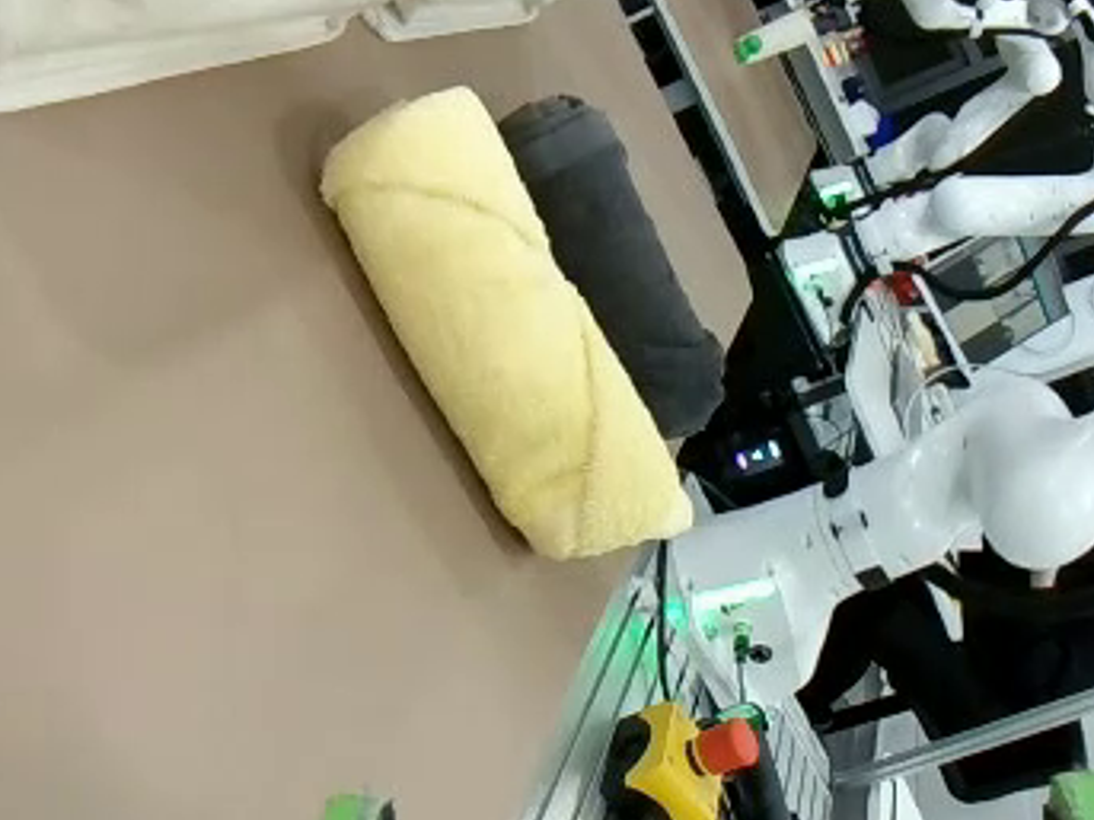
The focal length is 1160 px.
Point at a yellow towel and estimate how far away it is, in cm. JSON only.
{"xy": [502, 317], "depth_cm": 47.2}
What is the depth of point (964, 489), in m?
1.019
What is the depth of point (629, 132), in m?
0.938
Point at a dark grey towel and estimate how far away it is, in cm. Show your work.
Location: (617, 256)
Edges: (542, 103), (699, 428)
Apparent size = √((699 - 542)² + (428 - 103)²) = 361 px
True size ≈ 20.6 cm
Depth = focal length · true size / apparent size = 1160 · 20.6 / 361 = 66.2 cm
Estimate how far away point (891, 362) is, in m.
2.638
